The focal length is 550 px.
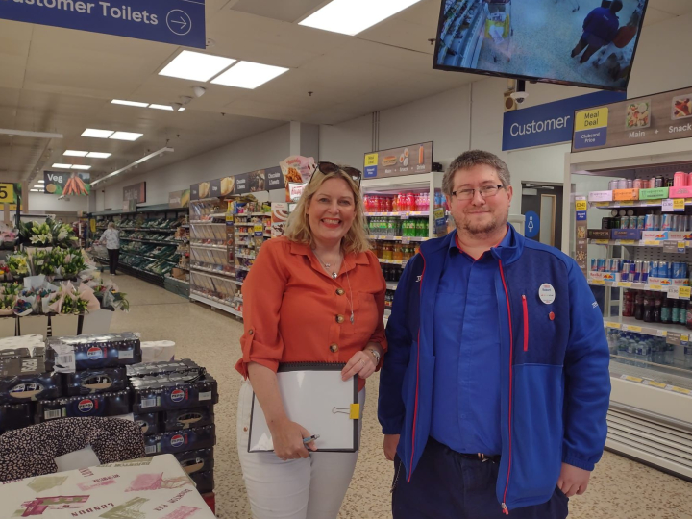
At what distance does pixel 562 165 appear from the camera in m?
7.44

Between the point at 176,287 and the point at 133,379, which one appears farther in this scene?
the point at 176,287

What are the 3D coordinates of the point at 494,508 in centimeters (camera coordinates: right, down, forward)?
(46, 77, 169)

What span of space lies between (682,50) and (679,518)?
394 cm

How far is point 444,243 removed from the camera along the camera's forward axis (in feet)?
6.14

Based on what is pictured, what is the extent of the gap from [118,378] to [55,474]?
42.2 inches

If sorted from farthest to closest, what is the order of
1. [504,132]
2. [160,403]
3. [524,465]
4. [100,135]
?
[100,135] > [504,132] > [160,403] > [524,465]

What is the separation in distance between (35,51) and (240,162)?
687cm

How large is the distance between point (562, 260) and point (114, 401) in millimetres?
2219

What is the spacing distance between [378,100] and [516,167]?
95.4 inches

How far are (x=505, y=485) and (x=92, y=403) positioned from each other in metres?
2.03

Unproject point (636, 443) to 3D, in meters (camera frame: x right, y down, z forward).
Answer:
(2.08, 1.31, 3.87)

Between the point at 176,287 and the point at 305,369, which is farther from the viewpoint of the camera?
the point at 176,287

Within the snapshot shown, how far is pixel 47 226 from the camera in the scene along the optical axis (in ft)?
19.3

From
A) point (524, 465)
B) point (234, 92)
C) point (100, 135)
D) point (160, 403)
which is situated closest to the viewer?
point (524, 465)

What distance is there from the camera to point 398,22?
522 centimetres

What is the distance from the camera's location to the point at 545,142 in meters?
5.80

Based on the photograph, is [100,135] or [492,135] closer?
[492,135]

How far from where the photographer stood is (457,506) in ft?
5.74

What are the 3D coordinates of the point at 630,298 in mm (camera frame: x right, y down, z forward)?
(2257, 309, 4309)

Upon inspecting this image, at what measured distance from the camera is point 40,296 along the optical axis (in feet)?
15.6

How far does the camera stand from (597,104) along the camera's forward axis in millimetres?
5370

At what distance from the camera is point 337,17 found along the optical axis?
16.9ft
